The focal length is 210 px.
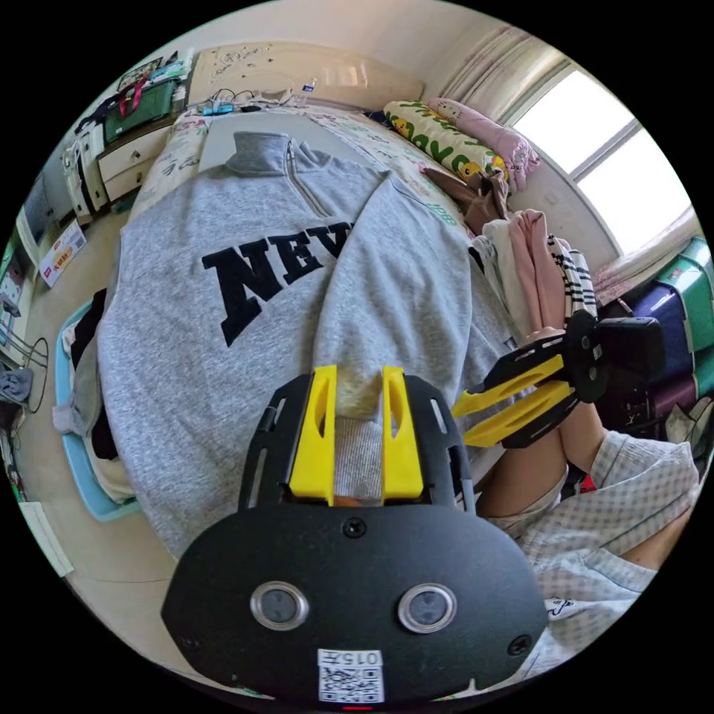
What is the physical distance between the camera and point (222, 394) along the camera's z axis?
159 mm

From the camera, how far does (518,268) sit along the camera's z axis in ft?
1.128

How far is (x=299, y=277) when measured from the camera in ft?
0.725

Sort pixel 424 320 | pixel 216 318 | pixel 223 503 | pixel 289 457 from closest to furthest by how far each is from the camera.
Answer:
pixel 289 457 < pixel 223 503 < pixel 216 318 < pixel 424 320

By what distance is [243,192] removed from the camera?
0.804ft

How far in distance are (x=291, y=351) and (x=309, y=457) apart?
139 millimetres

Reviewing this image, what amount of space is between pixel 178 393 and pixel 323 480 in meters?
0.175

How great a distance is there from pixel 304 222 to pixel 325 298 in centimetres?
14.7

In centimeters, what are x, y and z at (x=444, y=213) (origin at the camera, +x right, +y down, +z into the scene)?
(23.9, -42.8, 47.8)

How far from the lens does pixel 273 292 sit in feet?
0.669

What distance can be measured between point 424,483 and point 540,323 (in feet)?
1.540

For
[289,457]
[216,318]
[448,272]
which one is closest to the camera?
[289,457]

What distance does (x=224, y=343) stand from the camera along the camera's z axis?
0.172 metres

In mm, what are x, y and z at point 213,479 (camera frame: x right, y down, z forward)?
(-125, 99, 134)

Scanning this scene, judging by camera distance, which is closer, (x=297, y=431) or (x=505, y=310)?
(x=297, y=431)

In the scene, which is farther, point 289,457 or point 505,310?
point 505,310

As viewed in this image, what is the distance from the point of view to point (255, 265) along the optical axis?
0.680 feet

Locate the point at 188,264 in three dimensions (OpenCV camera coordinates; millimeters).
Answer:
(-207, -118, 182)

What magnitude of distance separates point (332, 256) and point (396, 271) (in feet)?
0.288

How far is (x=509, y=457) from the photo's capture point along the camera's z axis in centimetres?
32.4

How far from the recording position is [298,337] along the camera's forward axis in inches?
7.86

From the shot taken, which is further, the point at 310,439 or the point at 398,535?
the point at 310,439

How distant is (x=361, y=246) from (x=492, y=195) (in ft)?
1.970
